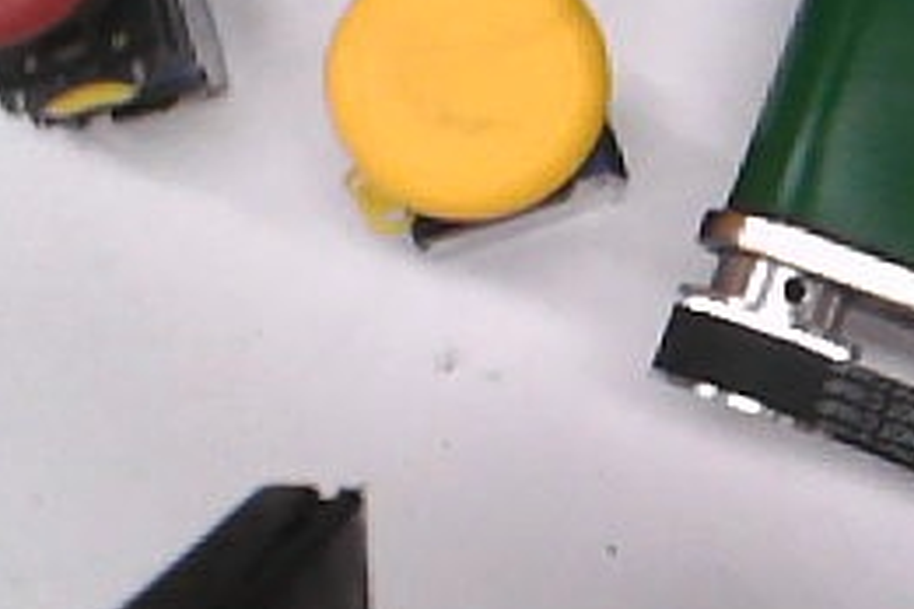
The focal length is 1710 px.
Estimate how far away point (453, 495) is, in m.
0.29
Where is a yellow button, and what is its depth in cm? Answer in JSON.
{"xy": [467, 75], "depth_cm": 23.0}
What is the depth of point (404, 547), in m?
0.29
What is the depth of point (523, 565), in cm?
29.4
